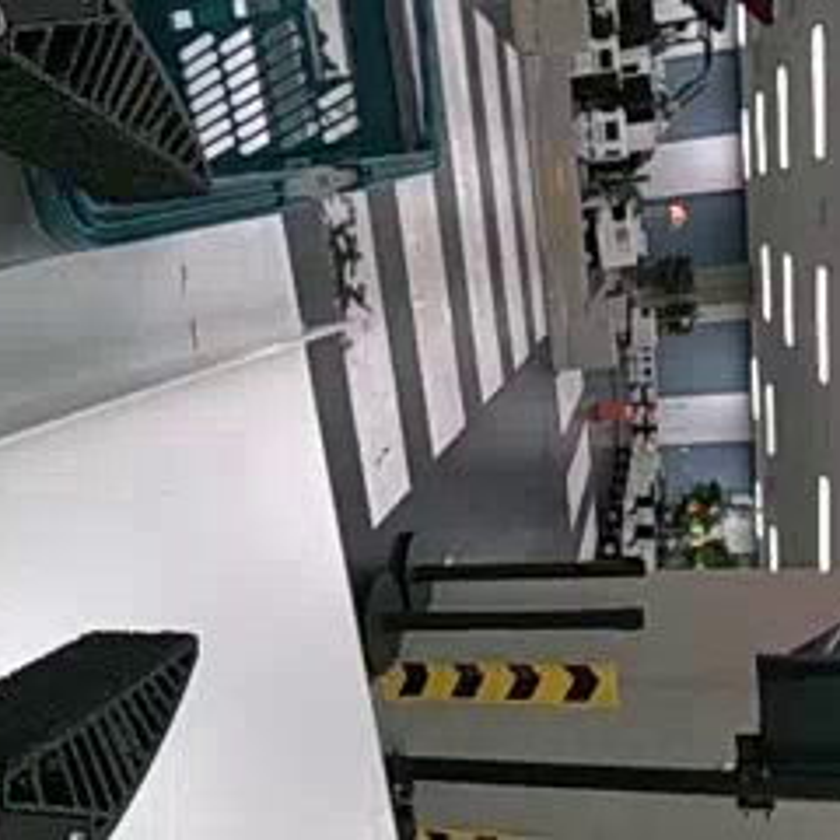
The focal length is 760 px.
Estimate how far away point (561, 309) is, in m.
6.743
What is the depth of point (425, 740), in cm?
259.6
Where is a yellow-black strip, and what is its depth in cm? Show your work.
Location: (491, 684)
Edges: (386, 686), (617, 686)
Apparent span = 617 - 386 = 231 px
Real span: about 77.0 cm
Depth = focal length * real span / apparent span = 760 * 77.0 / 231 = 253.3 cm
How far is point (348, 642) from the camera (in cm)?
64.3
